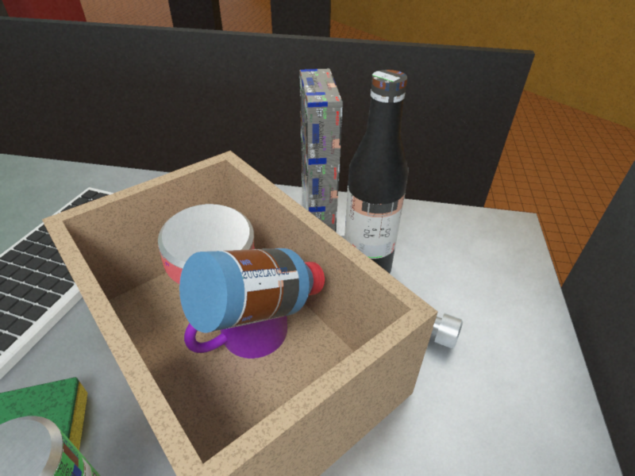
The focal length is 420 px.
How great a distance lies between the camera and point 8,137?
1.06 m

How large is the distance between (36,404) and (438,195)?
2.671ft

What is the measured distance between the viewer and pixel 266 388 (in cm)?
39.4

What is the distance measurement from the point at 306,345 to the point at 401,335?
15.3cm

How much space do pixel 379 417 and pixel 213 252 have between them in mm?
204

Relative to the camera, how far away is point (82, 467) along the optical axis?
9.90 inches

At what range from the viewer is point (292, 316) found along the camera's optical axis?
1.498 feet

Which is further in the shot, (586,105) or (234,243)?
(586,105)

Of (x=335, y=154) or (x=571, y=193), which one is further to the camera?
(x=571, y=193)

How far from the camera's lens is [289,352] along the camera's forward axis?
423 mm

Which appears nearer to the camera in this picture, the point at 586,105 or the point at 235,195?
the point at 235,195

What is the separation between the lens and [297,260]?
1.118 ft

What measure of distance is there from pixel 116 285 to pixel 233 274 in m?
0.25

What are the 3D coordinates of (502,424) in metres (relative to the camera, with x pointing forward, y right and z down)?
(0.373, 0.162, 0.164)

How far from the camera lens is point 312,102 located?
1.438ft

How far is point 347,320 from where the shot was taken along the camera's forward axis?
40.6cm

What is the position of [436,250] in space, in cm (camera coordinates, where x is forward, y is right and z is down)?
(54.1, 15.1, 1.6)
